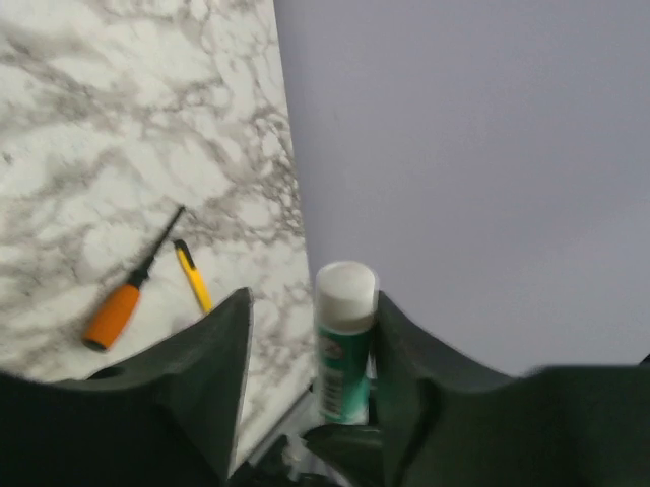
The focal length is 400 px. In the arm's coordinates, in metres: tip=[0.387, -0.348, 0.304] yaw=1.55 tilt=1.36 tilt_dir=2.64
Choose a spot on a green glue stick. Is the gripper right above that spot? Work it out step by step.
Green glue stick: at (346, 284)
Where the gripper would land: left of the picture
Error right in the picture ≈ -0.023 m (measured parallel to the ground, though from here the point appears right of the landing spot)
Error up in the picture ≈ 0.003 m
Picture right, in the arm's axes = (cos(yaw), sin(yaw)) = (cos(1.55), sin(1.55)) = (0.021, 1.000)
Picture up, in the arm's axes = (-sin(yaw), cos(yaw)) = (-1.000, 0.021)
Move = error right × picture right + error up × picture up = -0.023 × (0.021, 1.000) + 0.003 × (-1.000, 0.021) = (-0.003, -0.023) m
Goal = tip + move = (0.387, -0.348) + (-0.003, -0.023) = (0.384, -0.371) m
Distance to move = √((-0.003)² + (-0.023)²) = 0.023 m
Lined up (within 0.02 m)? 0.023 ≥ 0.02, so no
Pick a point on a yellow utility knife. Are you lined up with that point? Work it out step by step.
Yellow utility knife: at (184, 254)
Where the gripper would land: left of the picture
Error right in the picture ≈ 0.211 m
Error up in the picture ≈ 0.065 m
Picture right, in the arm's axes = (cos(yaw), sin(yaw)) = (cos(1.55), sin(1.55)) = (0.021, 1.000)
Picture up, in the arm's axes = (-sin(yaw), cos(yaw)) = (-1.000, 0.021)
Move = error right × picture right + error up × picture up = 0.211 × (0.021, 1.000) + 0.065 × (-1.000, 0.021) = (-0.061, 0.212) m
Goal = tip + move = (0.387, -0.348) + (-0.061, 0.212) = (0.326, -0.136) m
Distance to move = √((-0.061)² + 0.212²) = 0.221 m
Lined up (within 0.02 m)? 0.221 ≥ 0.02, so no
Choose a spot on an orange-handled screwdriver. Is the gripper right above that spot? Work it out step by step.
Orange-handled screwdriver: at (109, 320)
Where the gripper would land: left of the picture
Error right in the picture ≈ 0.112 m
Error up in the picture ≈ -0.010 m
Picture right, in the arm's axes = (cos(yaw), sin(yaw)) = (cos(1.55), sin(1.55)) = (0.021, 1.000)
Picture up, in the arm's axes = (-sin(yaw), cos(yaw)) = (-1.000, 0.021)
Move = error right × picture right + error up × picture up = 0.112 × (0.021, 1.000) + (-0.010) × (-1.000, 0.021) = (0.012, 0.112) m
Goal = tip + move = (0.387, -0.348) + (0.012, 0.112) = (0.399, -0.236) m
Distance to move = √(0.012² + 0.112²) = 0.113 m
Lined up (within 0.02 m)? 0.113 ≥ 0.02, so no
